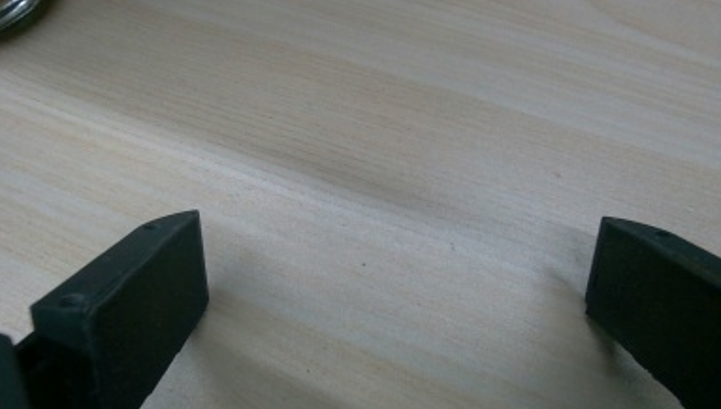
lens-to-spot at pixel (273,238) distance	141 mm
farther object (the spot at pixel (484,353) | the spot at pixel (704,108))	the spot at pixel (704,108)
far object the spot at pixel (484,262) vs the spot at pixel (663,19)	the spot at pixel (663,19)
the spot at pixel (16,266) distance to camera	135 mm
sensor-to-spot at pixel (608,236) distance	94 mm
